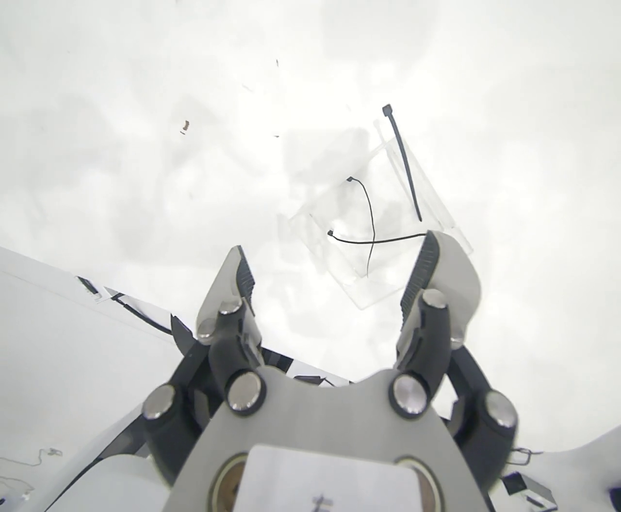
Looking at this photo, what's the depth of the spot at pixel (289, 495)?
Roughly 4.3 cm from the viewpoint.

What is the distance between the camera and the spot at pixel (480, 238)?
Its depth is about 18.3 cm.

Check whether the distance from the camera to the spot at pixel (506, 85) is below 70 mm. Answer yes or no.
No.

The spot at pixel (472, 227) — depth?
Depth: 18.1 cm.

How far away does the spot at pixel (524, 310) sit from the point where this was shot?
Looks like 20.2 cm.

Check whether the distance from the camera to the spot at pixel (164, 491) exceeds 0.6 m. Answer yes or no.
No.

